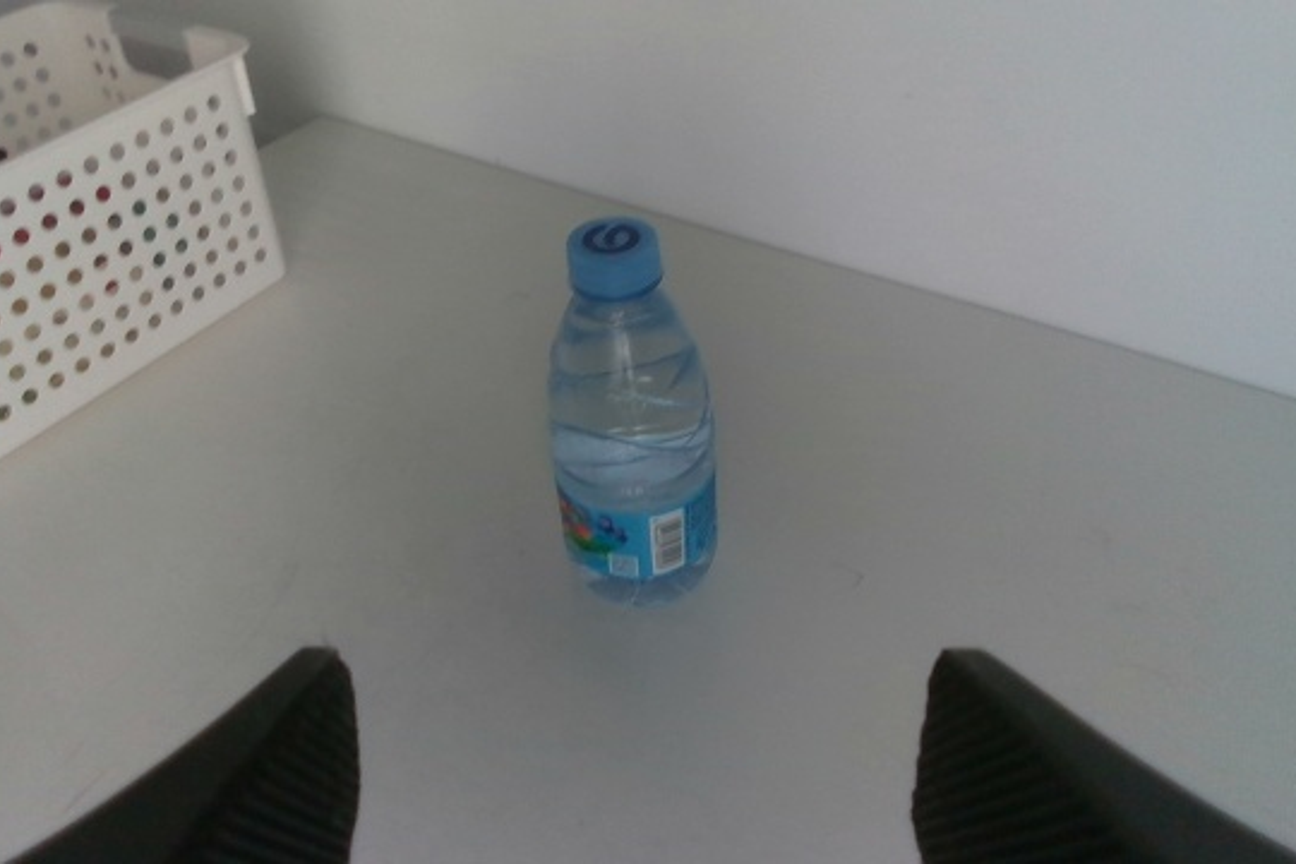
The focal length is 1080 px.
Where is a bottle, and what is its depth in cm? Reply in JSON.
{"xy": [637, 416], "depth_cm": 37.8}
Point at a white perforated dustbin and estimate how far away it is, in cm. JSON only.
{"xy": [34, 219], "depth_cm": 51.4}
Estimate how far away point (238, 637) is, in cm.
46.7
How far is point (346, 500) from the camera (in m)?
0.528
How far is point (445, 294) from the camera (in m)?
0.663
